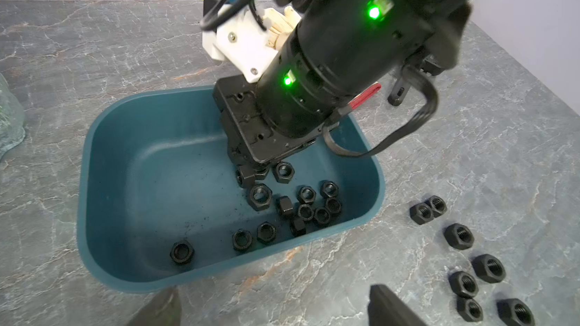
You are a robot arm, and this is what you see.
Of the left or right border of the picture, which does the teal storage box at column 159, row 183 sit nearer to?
Left.
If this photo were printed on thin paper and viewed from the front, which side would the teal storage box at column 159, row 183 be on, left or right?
Left.
